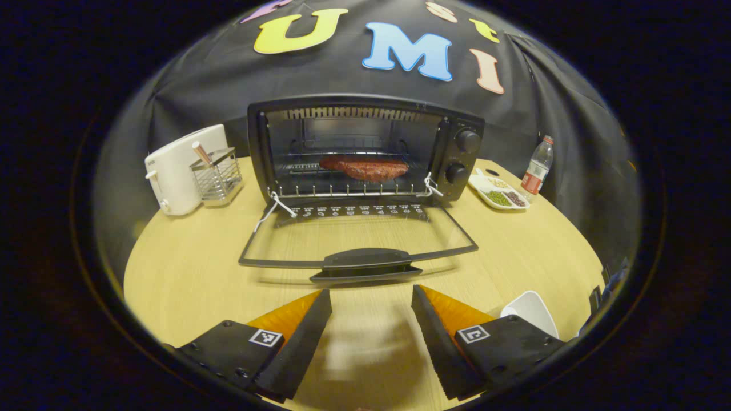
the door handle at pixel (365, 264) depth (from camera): 17.5cm
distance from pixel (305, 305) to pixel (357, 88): 66.4cm
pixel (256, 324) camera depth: 7.4cm
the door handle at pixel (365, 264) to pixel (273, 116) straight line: 23.9cm
